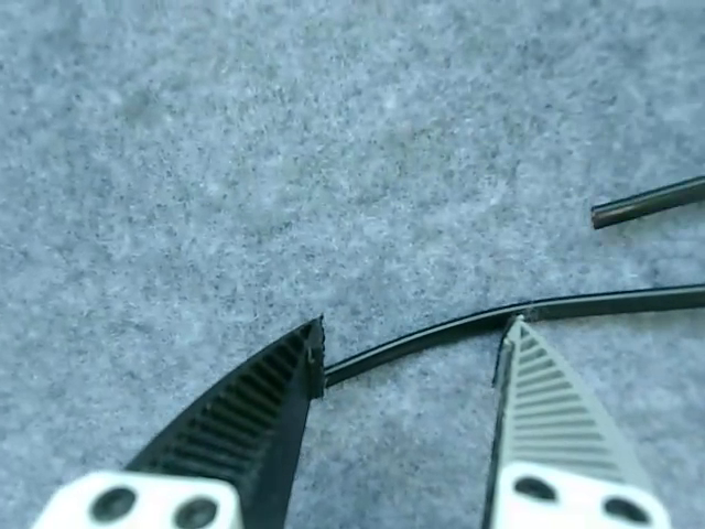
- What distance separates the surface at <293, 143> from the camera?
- The camera is 128 mm from the surface at <293, 143>.
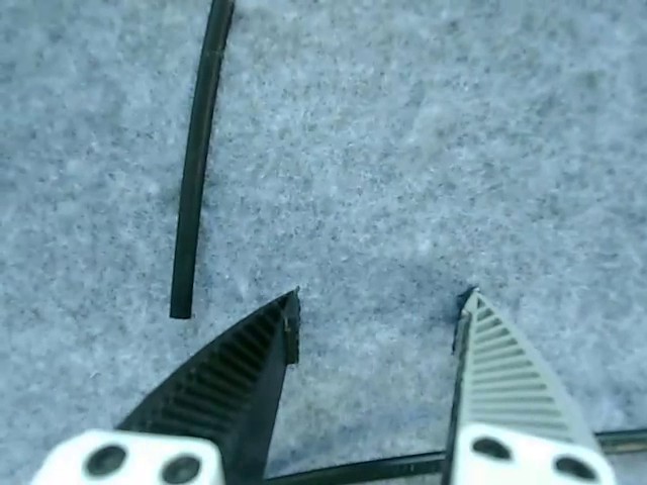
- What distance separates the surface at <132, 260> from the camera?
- The camera is 133 mm from the surface at <132, 260>.
